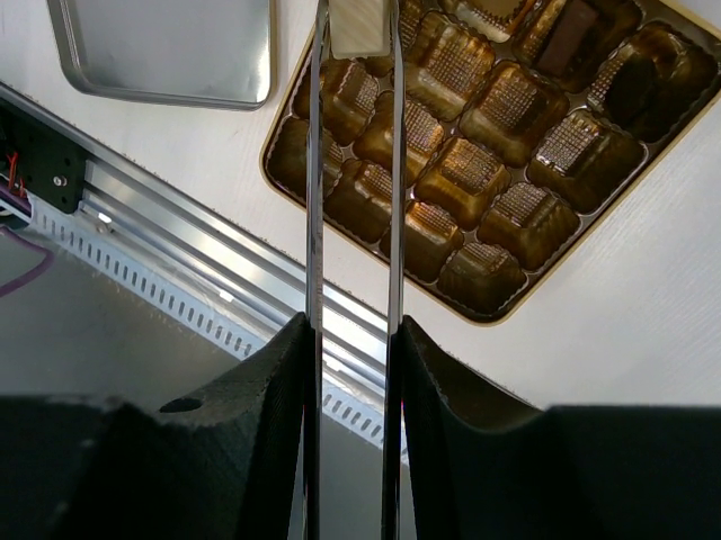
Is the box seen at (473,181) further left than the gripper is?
no
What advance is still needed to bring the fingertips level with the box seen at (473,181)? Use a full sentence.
The gripper's remaining advance to be level with the box seen at (473,181) is 13.0 centimetres.
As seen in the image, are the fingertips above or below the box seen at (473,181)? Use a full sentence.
In the image, the fingertips are below the box seen at (473,181).
